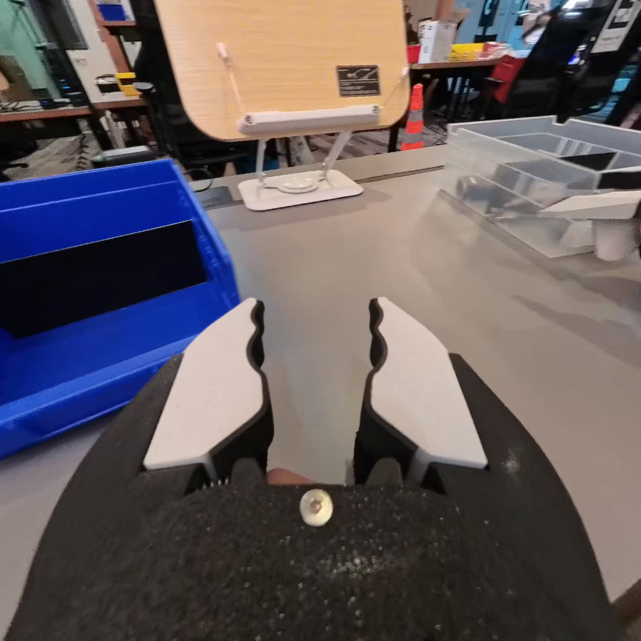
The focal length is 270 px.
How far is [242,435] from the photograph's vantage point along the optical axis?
66 millimetres

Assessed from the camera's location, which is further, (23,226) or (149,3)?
(149,3)

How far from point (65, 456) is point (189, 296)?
0.171 meters

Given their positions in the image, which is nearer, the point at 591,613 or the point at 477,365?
the point at 591,613

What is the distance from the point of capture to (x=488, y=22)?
4.402 m

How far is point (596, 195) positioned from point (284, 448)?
1.074ft

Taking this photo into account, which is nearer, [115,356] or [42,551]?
[42,551]

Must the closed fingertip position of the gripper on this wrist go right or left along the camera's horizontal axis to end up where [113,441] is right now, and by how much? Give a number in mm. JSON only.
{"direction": "left", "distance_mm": 48}

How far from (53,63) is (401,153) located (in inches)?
210.69

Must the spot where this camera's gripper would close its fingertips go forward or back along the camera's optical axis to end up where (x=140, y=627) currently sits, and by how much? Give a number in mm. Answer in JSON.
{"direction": "back", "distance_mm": 106}

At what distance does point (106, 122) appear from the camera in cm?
211.4

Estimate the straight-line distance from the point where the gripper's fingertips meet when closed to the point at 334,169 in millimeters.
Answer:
603

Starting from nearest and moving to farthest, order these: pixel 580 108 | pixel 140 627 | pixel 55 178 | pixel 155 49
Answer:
pixel 140 627, pixel 55 178, pixel 155 49, pixel 580 108

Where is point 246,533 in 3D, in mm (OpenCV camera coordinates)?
(-13, 36, 46)

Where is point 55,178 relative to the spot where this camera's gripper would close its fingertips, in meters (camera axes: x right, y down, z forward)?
(-0.297, -0.150, 0.160)

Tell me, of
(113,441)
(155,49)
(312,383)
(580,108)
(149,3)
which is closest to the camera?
(113,441)

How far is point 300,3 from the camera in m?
0.365

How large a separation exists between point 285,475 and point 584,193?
402 millimetres

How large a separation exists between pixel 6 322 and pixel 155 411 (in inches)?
11.97

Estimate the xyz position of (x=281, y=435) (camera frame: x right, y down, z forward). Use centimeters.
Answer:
(-2.8, 8.2, 19.2)

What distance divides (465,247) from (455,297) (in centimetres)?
11.8

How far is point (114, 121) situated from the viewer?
2198 mm

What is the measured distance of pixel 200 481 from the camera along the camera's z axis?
60 mm

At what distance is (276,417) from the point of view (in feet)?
0.660

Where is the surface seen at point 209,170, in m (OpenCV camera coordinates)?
(-0.835, -1.131, 2.022)

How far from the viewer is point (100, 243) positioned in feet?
0.797

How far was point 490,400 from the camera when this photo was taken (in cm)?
7.4
